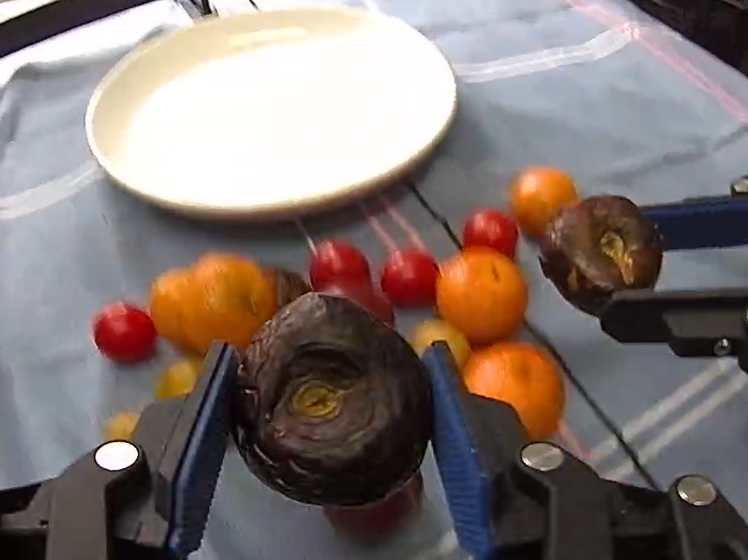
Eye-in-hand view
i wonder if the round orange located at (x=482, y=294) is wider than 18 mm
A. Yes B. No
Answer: A
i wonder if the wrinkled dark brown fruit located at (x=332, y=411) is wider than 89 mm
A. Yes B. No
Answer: B
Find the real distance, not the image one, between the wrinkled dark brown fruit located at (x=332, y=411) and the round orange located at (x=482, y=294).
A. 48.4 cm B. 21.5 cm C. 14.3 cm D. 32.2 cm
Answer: C
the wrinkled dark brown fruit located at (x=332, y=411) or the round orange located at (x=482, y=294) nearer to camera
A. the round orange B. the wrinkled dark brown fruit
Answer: B
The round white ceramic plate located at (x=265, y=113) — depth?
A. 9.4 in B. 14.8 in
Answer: B
